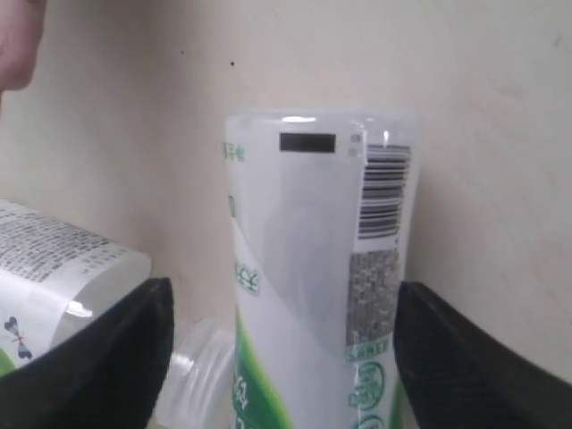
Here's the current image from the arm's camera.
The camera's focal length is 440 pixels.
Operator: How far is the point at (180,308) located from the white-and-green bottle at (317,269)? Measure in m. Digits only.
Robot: 0.113
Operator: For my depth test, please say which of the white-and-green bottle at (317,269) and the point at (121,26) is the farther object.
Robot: point at (121,26)
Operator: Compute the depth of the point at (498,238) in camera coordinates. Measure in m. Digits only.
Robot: 0.167
